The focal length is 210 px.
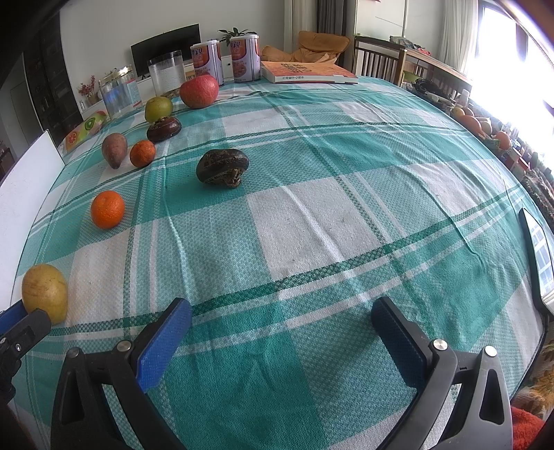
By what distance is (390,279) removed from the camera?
11.8 centimetres

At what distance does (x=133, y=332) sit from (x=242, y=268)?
8.2 cm

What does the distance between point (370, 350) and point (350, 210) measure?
98 millimetres

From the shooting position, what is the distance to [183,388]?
0.08m

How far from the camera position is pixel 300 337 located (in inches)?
3.97

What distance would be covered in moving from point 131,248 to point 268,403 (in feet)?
0.45

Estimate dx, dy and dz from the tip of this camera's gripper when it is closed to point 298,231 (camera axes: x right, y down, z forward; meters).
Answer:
(0.011, -0.041, 0.011)

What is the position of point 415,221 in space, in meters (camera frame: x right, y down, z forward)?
(0.107, -0.013, 0.144)

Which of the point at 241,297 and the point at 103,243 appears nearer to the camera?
the point at 241,297

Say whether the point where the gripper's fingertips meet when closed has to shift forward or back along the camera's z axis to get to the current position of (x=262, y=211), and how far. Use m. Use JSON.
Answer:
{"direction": "forward", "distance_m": 0.020}

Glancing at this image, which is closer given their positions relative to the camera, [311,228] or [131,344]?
[131,344]

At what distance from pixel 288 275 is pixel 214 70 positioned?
0.46 meters

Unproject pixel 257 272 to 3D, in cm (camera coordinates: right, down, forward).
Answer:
(-1.3, 2.0, 12.3)

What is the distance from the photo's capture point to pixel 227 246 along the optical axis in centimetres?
13.2

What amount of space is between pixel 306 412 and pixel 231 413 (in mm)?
37

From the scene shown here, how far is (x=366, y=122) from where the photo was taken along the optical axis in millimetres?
245

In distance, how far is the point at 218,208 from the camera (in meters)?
0.15

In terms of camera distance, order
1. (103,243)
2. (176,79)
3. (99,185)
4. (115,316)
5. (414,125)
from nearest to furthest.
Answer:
(115,316), (103,243), (99,185), (414,125), (176,79)

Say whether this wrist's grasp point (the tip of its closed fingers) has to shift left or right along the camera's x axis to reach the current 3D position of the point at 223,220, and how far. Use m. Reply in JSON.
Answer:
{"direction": "left", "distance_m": 0.041}

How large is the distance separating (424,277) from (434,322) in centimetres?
3.2

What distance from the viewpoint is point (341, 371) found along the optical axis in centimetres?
8.9

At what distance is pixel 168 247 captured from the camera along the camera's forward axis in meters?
0.13

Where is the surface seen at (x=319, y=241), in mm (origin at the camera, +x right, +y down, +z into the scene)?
(25, 2, 135)

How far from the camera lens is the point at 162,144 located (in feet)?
0.73

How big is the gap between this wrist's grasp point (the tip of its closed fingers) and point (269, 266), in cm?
2.2

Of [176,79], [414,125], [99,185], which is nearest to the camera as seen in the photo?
[99,185]

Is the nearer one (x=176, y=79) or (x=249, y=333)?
(x=249, y=333)
